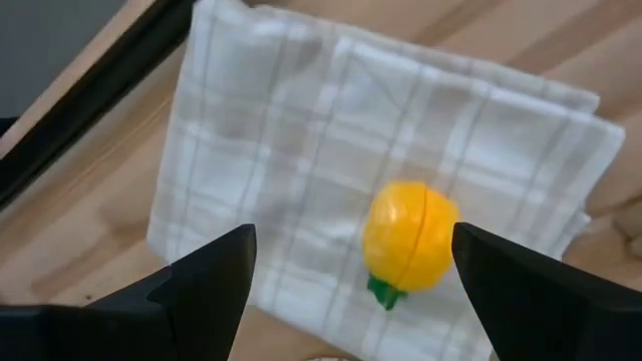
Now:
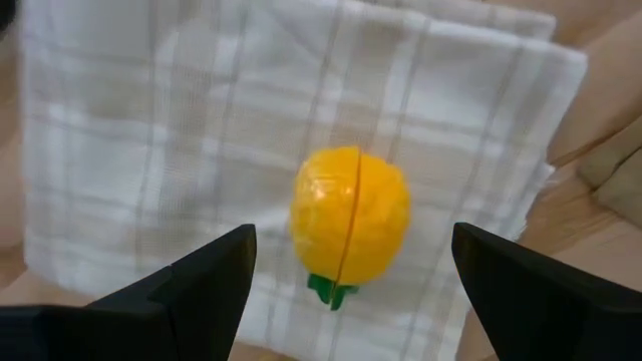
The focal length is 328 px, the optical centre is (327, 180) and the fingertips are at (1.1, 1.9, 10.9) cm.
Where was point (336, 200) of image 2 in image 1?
[405, 223]
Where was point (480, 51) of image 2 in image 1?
[533, 117]
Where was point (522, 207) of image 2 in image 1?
[558, 246]
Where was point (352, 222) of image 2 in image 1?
[417, 242]
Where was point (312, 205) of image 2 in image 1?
[386, 224]
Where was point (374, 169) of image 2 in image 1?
[436, 202]
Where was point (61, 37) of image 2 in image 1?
[210, 78]
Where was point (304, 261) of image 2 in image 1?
[371, 267]
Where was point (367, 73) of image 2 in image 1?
[436, 125]
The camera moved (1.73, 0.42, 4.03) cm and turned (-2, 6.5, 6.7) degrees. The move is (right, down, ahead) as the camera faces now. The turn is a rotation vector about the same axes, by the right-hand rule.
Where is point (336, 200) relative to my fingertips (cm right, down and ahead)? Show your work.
Same point in image 1: (405, 223)
Lens distortion: small
Without the rotation = (405, 223) rotated by (2, -6.5, -6.7) degrees = (370, 204)
Disparity in x = 370 - 336 = 34 px
Pixels from centre = 370 - 327 = 43 px
Depth = (focal length × move right - pixels from centre × move ahead) / disparity = (328 × 1.73 - 43 × 4.03) / 34 = (567.44 - 173.29) / 34 = 394.15 / 34 = 11.6 cm
Right of the camera = (x - centre x) × depth / focal length = (336 - 327) × 11.6 / 328 = 0.3 cm
Down from the camera = (y - centre y) × depth / focal length = (200 - 180) × 11.6 / 328 = 0.7 cm
From the fingertips = (right, down, depth) - fingertips = (0.3, 0.7, 11.6) - (1.1, 1.9, 10.9) = (-0.8, -1.2, 0.7) cm
Would closing now pinch that exact spot? maybe
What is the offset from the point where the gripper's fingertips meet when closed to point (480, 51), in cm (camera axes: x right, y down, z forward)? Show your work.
Same point in image 1: (533, 117)
Lens distortion: small
Without the rotation = (533, 117) rotated by (2, -6.5, -6.7) degrees = (477, 89)
Disparity in y = 89 - 51 = 38 px
Pixels from centre = 89 - 180 = -91 px
Depth = (focal length × move down - pixels from centre × move ahead) / disparity = (328 × 0.42 - (-91) × 4.03) / 38 = (137.76 - (-366.73)) / 38 = 504.49 / 38 = 13.3 cm
Right of the camera = (x - centre x) × depth / focal length = (480 - 327) × 13.3 / 328 = 6.2 cm
Down from the camera = (y - centre y) × depth / focal length = (51 - 180) × 13.3 / 328 = -5.2 cm
From the fingertips = (right, down, depth) - fingertips = (6.2, -5.2, 13.3) - (1.1, 1.9, 10.9) = (5.1, -7.1, 2.4) cm
Would closing now pinch that exact spot? no
